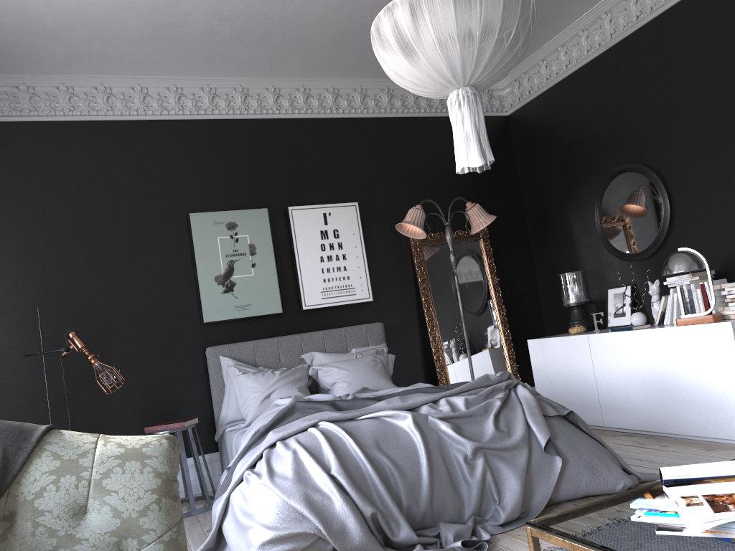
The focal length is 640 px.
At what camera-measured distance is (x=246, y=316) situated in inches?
240

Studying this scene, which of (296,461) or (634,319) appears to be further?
(634,319)

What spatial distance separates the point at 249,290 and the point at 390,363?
153cm

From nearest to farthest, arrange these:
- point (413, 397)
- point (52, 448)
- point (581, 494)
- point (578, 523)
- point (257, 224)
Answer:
point (578, 523), point (52, 448), point (581, 494), point (413, 397), point (257, 224)

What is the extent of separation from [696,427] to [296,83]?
4844mm

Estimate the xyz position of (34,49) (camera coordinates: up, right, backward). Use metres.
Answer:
(1.96, -2.73, -5.22)

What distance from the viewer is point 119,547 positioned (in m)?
1.82

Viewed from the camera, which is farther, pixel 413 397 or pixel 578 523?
pixel 413 397

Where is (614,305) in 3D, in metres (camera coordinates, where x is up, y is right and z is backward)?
(-0.17, 2.43, -6.26)

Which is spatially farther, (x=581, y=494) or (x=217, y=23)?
(x=217, y=23)

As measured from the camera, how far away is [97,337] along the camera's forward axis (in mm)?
5654

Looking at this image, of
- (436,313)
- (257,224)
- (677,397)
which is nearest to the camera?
(677,397)

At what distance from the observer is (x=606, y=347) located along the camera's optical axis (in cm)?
559

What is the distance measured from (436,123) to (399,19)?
4.55 m

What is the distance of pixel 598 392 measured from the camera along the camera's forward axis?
18.9 feet

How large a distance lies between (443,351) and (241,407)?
230 cm

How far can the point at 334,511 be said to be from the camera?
3.26 metres

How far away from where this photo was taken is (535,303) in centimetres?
740

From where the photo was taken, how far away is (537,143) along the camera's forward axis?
7158 mm

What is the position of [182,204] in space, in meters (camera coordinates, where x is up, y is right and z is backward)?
(0.80, -1.76, -6.07)

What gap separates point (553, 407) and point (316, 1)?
365 cm

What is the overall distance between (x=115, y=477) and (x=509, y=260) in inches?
237

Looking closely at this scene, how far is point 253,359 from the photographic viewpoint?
5.96m
